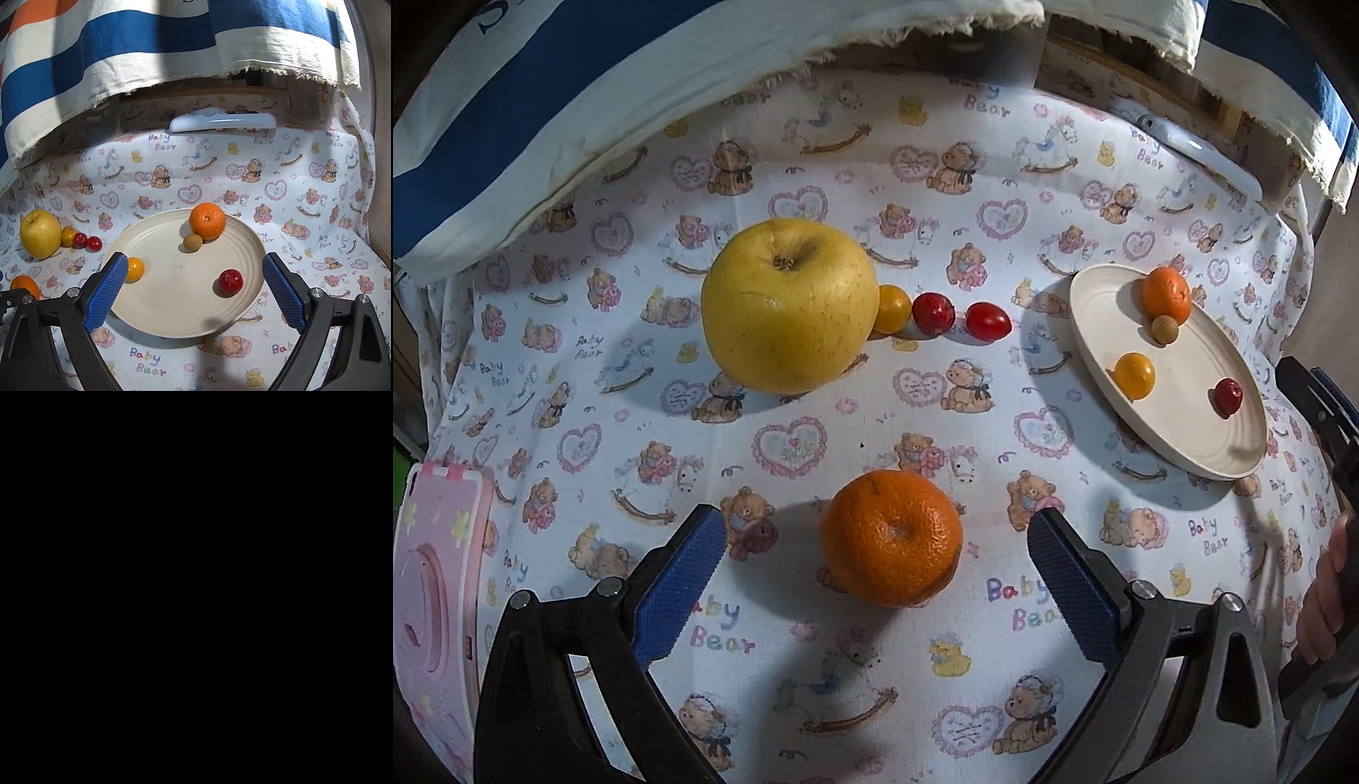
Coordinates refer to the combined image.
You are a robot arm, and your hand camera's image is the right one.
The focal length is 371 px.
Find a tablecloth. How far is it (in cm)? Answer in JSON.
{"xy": [814, 423], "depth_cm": 18.0}
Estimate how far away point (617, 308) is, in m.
0.218
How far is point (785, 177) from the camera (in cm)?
18.3
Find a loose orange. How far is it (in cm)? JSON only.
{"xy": [892, 536], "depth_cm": 11.1}
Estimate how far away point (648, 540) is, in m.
0.139
